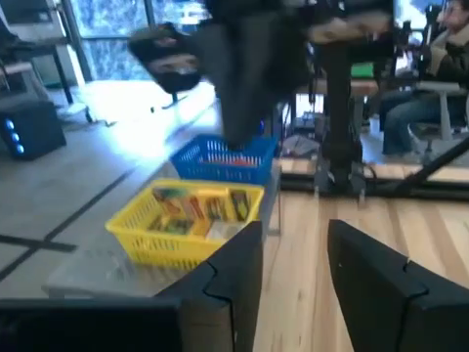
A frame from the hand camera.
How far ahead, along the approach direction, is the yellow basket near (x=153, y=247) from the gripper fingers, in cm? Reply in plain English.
For the fingertips to be even with the yellow basket, the arm must advance 21.9 centimeters.

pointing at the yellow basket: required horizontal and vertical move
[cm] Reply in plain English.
Before approaching the yellow basket, the arm must first move 14.5 centimeters to the left and 14.4 centimeters down.

